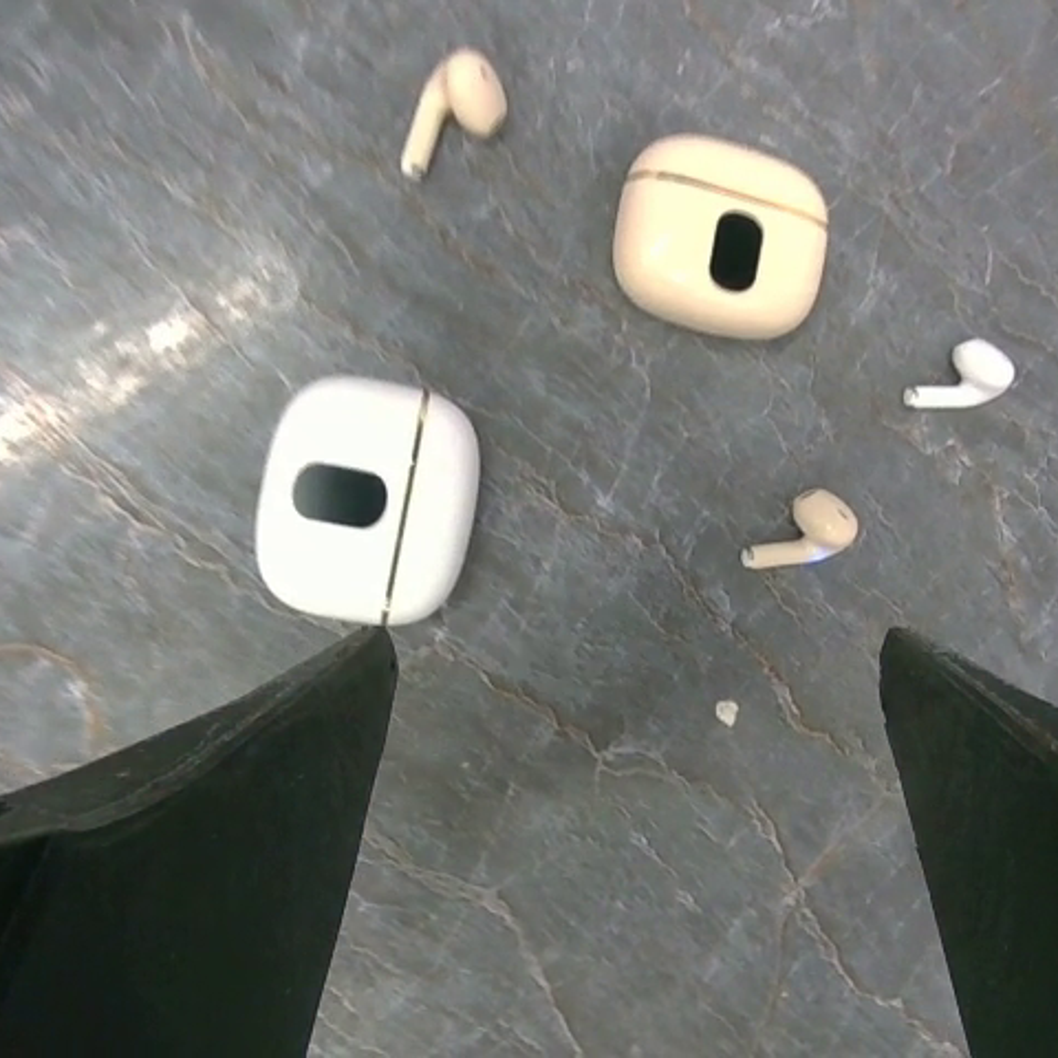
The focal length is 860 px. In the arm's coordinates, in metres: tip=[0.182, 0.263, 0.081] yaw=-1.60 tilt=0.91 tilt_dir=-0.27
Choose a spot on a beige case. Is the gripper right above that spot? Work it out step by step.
Beige case: pixel (721, 221)
Where the gripper would land: (554, 614)
Gap right in the picture: about 0.034 m
Gap up in the picture: about 0.094 m
Picture right, in the arm's axes = (cos(yaw), sin(yaw)) = (cos(-1.60), sin(-1.60)) = (-0.029, -1.000)
Picture up, in the arm's axes = (-sin(yaw), cos(yaw)) = (1.000, -0.029)
Move = gap right * picture right + gap up * picture up = 0.034 * (-0.029, -1.000) + 0.094 * (1.000, -0.029) = (0.093, -0.037) m
New position = tip + move = (0.182, 0.263) + (0.093, -0.037) = (0.275, 0.226) m
Distance to move = sqrt(0.093^2 + (-0.037)^2) = 0.100 m
Lined up (within 0.02 m)? 0.100 >= 0.02, so no
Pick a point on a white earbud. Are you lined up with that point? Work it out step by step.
White earbud: pixel (986, 369)
Where the gripper would land: (554, 614)
Gap right in the picture: about 0.120 m
Gap up in the picture: about 0.066 m
Picture right, in the arm's axes = (cos(yaw), sin(yaw)) = (cos(-1.60), sin(-1.60)) = (-0.029, -1.000)
Picture up, in the arm's axes = (-sin(yaw), cos(yaw)) = (1.000, -0.029)
Move = gap right * picture right + gap up * picture up = 0.120 * (-0.029, -1.000) + 0.066 * (1.000, -0.029) = (0.063, -0.122) m
New position = tip + move = (0.182, 0.263) + (0.063, -0.122) = (0.245, 0.141) m
Distance to move = sqrt(0.063^2 + (-0.122)^2) = 0.137 m
Lined up (within 0.02 m)? 0.137 >= 0.02, so no
